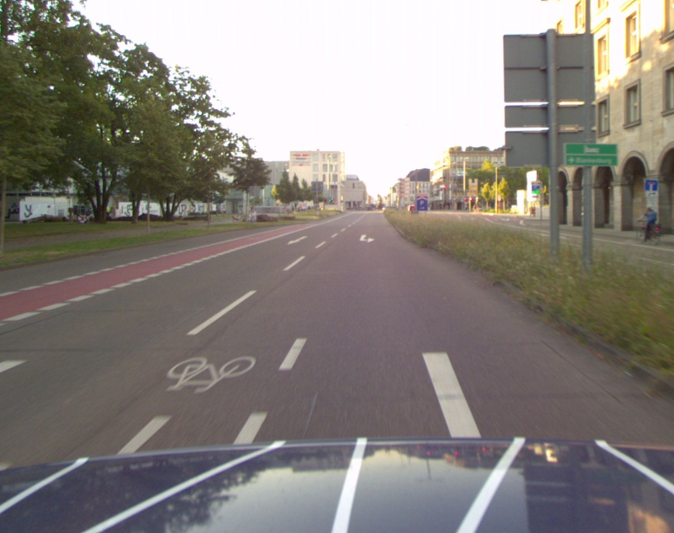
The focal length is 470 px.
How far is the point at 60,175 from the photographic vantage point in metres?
25.2

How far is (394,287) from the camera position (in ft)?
31.4

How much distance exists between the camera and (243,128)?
42738 mm

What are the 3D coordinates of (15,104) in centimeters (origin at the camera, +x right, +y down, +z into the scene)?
(-994, -509, 1452)

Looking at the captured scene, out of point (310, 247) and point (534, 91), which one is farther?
point (310, 247)

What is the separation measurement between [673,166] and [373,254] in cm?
1850

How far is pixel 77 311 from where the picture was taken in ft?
28.1

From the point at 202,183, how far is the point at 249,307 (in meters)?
27.0

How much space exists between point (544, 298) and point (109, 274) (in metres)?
11.2

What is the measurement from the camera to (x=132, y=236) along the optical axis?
25680mm

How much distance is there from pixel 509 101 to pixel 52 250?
17750 millimetres

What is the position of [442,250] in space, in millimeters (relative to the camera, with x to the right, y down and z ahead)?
(3439, -547, 14861)

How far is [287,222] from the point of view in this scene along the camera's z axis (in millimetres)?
43988

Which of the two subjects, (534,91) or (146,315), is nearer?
(146,315)

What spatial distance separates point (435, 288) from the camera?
919 cm

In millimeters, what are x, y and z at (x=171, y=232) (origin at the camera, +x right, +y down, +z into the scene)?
(-10485, -2319, 30300)

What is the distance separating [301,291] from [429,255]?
6.47 m

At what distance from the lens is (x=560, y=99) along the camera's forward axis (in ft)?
30.8

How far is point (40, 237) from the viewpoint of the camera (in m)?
24.0

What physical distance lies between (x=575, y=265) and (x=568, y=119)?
3231mm

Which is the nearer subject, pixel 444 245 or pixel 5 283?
pixel 5 283

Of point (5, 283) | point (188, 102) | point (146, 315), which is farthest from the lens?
point (188, 102)

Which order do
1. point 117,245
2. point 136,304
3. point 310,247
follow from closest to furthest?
point 136,304 < point 310,247 < point 117,245
